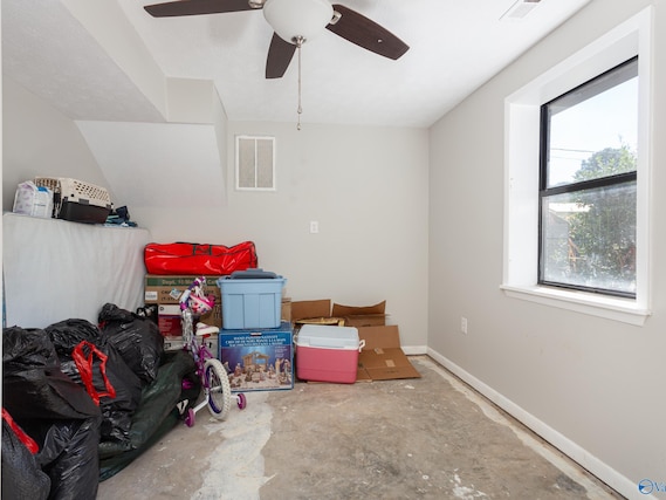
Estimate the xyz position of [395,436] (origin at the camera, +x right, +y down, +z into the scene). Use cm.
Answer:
(35, 105, 183)

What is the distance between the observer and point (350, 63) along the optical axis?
207cm

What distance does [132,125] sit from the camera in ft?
7.74

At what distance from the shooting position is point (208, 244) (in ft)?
9.66

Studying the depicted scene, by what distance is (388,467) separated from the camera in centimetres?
157

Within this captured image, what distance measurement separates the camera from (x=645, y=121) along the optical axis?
1361mm

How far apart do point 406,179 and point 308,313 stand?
5.34 feet

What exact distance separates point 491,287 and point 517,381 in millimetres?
615

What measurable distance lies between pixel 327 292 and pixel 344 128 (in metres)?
1.60

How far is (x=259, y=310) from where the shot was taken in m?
2.42

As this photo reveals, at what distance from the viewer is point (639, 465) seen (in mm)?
1374

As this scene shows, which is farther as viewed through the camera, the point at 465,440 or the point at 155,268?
the point at 155,268

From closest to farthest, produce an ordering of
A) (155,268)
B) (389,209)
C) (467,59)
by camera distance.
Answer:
(467,59) < (155,268) < (389,209)

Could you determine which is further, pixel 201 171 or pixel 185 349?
pixel 201 171

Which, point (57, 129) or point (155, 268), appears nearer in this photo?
point (57, 129)

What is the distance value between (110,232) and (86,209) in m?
0.37

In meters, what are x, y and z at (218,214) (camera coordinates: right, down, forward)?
(-1.08, -0.33, 2.99)

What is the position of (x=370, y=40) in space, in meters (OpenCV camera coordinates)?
(0.17, -0.95, 1.47)

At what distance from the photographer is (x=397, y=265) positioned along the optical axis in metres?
3.24

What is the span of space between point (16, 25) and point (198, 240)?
1879 millimetres

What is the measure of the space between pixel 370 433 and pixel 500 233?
152 cm

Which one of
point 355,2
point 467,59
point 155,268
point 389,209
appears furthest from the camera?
point 389,209

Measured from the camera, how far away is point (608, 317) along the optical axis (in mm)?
1504
